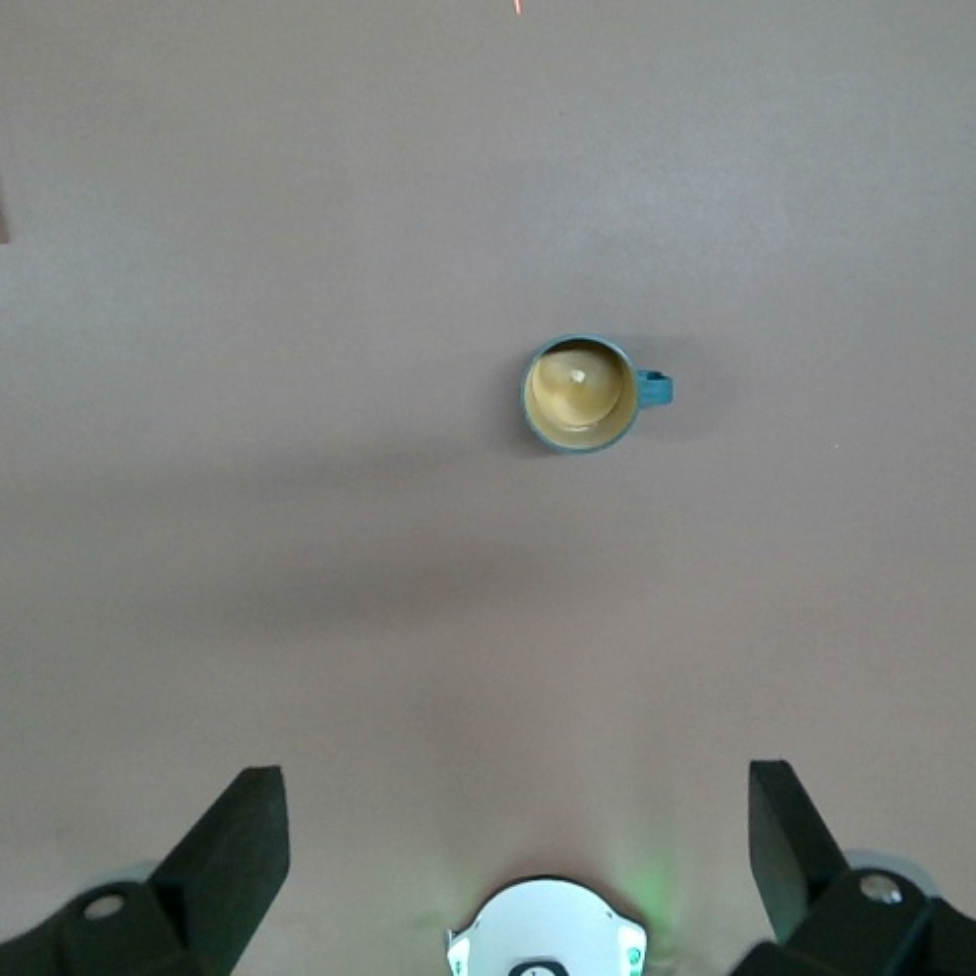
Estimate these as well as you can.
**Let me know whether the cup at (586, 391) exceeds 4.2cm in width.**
Yes

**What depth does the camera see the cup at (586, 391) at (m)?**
It's about 0.624m away.

